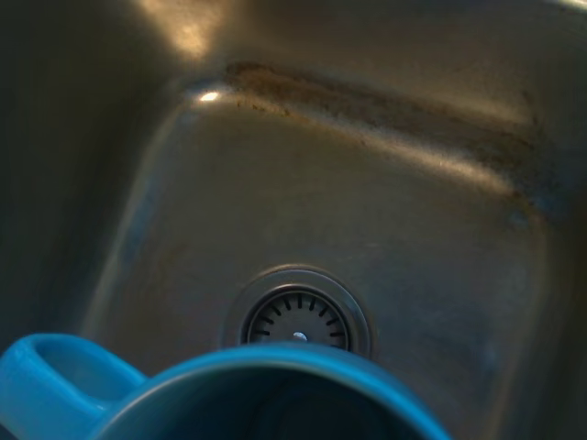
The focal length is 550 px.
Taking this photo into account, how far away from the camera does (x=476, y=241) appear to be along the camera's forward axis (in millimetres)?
298

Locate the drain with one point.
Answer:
(298, 317)

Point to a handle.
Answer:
(64, 376)
